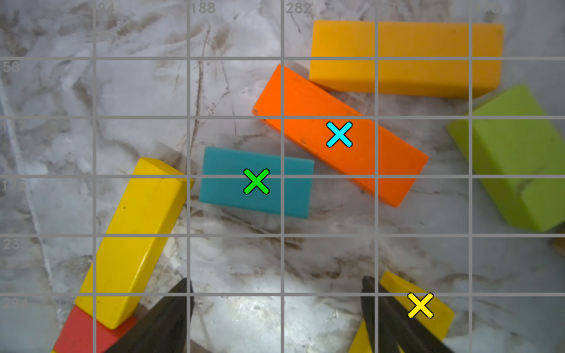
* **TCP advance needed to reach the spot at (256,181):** 0.030 m
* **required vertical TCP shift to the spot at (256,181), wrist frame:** 0.038 m up
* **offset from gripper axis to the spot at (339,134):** 0.030 m right and 0.060 m up
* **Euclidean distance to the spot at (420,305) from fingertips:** 0.068 m
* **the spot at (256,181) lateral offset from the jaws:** 0.012 m left
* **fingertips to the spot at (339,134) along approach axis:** 0.037 m
